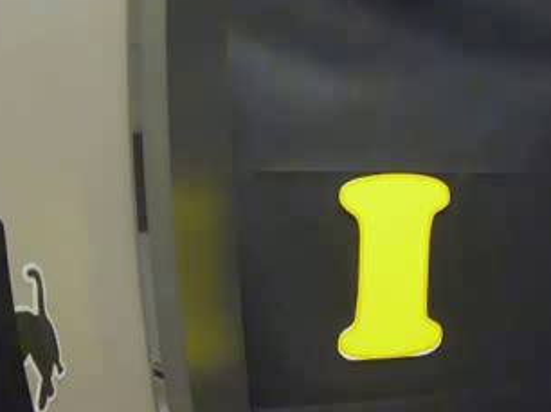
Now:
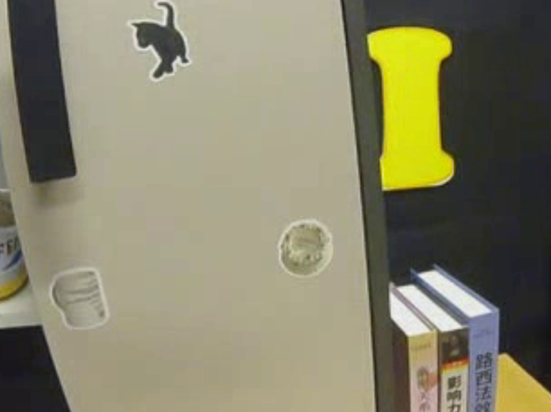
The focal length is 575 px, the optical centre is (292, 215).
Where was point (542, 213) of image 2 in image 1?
[547, 382]
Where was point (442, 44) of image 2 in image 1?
[438, 192]
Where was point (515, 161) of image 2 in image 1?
[519, 331]
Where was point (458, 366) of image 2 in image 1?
out of view
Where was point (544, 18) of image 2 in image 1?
out of view
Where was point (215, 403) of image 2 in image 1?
out of view
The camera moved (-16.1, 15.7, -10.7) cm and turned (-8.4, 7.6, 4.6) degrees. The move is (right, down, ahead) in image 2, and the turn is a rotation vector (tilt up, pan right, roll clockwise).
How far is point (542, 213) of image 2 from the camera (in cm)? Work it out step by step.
Match in image 1: (547, 382)
Lens distortion: too large to triangulate
Depth ≈ 104.0 cm
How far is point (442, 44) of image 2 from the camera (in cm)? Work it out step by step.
Match in image 1: (438, 192)
Lens distortion: too large to triangulate
Depth ≈ 91.0 cm
